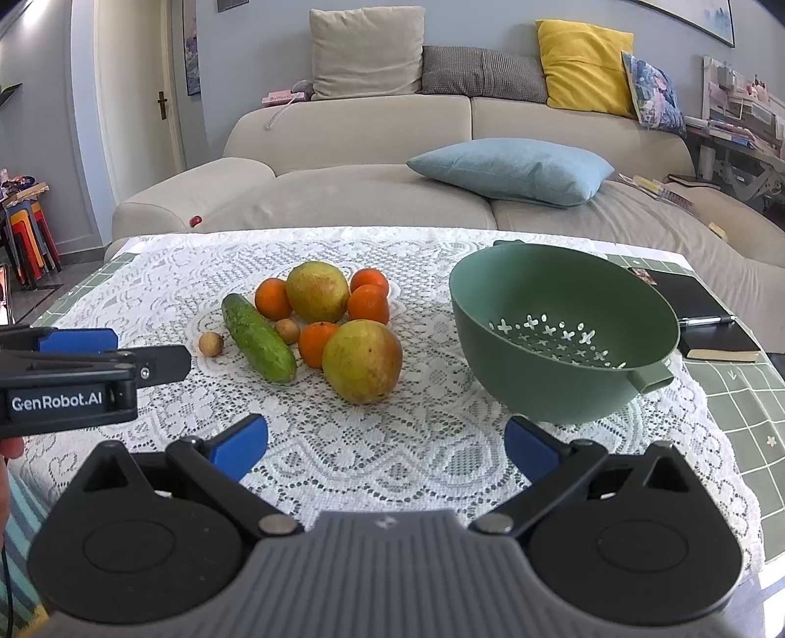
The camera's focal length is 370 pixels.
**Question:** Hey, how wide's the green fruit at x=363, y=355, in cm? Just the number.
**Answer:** 6.1

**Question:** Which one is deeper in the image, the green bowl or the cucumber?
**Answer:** green bowl

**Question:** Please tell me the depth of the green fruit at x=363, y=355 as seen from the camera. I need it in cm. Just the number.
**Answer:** 26.5

